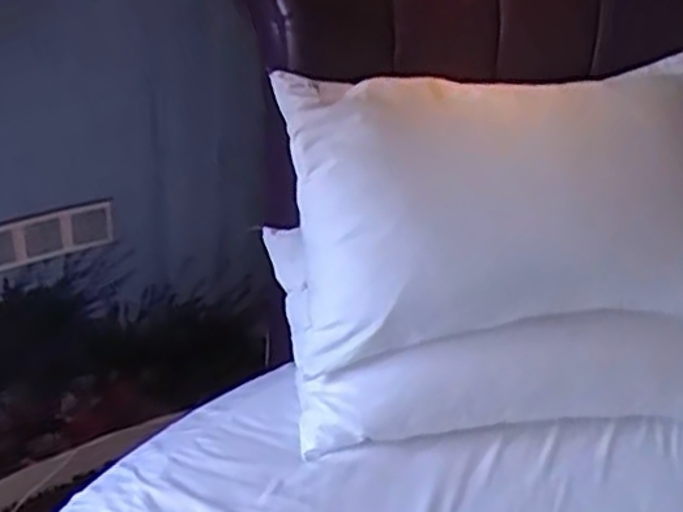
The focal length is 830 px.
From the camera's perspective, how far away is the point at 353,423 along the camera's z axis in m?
1.202

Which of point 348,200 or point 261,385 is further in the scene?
point 261,385

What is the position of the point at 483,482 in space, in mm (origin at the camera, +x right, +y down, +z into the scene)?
(205, 327, 1197)

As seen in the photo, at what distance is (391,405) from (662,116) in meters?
0.619

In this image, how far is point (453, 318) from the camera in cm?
121.1

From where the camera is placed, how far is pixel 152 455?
1.197 metres

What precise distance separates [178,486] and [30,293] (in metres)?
0.495

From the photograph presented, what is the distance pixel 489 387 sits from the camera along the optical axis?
48.94 inches

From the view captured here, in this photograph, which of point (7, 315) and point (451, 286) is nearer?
point (451, 286)

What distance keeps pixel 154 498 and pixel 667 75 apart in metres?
1.076

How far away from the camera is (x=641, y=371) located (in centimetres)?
128.9

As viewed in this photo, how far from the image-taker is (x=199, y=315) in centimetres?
170.3

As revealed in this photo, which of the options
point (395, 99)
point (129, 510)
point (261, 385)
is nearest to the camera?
point (129, 510)

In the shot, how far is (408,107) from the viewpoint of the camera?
1.206 m

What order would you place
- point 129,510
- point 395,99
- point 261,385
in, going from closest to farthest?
point 129,510 < point 395,99 < point 261,385

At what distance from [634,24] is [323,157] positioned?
0.642 meters

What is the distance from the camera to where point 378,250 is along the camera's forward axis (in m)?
1.182

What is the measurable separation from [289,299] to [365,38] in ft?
1.421

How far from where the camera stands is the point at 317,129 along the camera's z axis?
3.939ft

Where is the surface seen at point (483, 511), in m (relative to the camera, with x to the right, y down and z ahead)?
(0.198, 0.356, 1.155)

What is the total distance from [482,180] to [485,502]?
17.86 inches

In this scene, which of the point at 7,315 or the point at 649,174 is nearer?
the point at 649,174

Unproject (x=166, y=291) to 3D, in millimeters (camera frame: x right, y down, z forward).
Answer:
(-346, 71, 1625)
